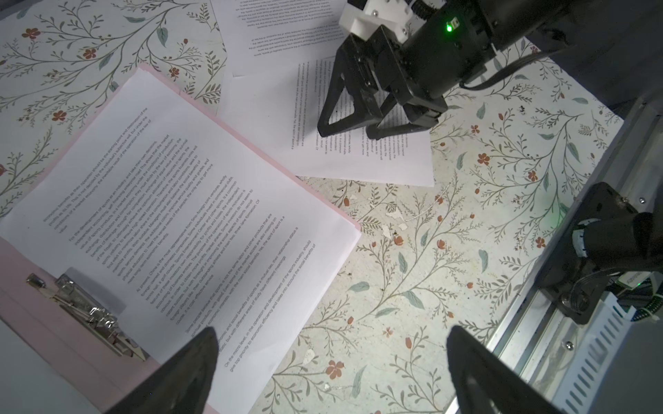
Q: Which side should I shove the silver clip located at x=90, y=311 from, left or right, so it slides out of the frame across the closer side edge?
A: Right
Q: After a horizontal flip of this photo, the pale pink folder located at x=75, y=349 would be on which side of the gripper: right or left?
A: Right
